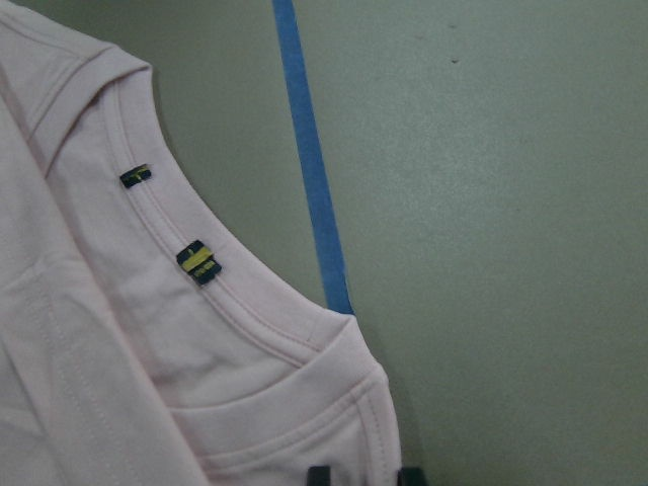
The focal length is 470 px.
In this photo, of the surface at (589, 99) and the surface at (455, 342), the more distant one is the surface at (589, 99).
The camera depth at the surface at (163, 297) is 184 mm.
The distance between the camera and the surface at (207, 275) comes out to 186 mm.
